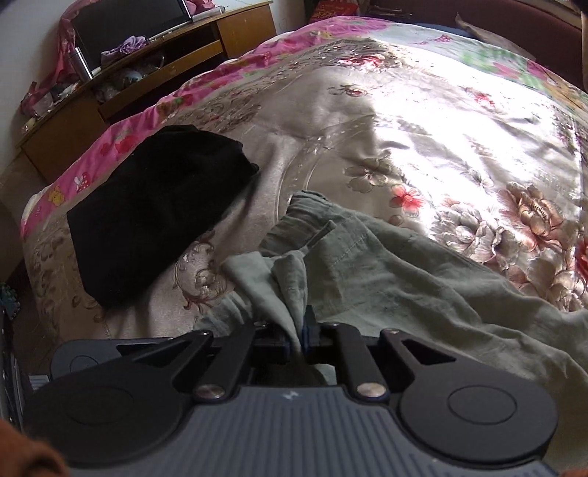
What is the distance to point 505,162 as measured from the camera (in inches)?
10.36

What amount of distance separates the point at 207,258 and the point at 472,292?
23.8 cm

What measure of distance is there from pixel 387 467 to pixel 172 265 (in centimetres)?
27.0

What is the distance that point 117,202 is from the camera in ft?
0.958

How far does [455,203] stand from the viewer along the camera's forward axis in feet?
0.776

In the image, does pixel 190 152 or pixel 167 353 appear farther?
pixel 190 152

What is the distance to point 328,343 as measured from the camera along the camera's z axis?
8.8 cm

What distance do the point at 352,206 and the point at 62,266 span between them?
40.9cm

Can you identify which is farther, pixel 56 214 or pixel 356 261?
pixel 56 214

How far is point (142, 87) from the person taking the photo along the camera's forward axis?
33.87 inches

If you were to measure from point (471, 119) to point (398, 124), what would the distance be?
14.1cm

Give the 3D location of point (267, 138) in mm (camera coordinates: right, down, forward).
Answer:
(-30, -147, 353)

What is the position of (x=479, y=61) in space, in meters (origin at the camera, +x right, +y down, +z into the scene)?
(0.530, -0.515, 0.491)

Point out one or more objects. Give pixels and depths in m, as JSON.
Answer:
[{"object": "bed", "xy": [422, 121], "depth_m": 0.321}, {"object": "black garment", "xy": [155, 205], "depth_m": 0.279}]

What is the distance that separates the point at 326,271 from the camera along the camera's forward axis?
171 millimetres

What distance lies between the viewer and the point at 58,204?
411 millimetres

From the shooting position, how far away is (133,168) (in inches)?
12.71

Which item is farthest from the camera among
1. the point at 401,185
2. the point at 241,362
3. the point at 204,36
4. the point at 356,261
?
the point at 204,36
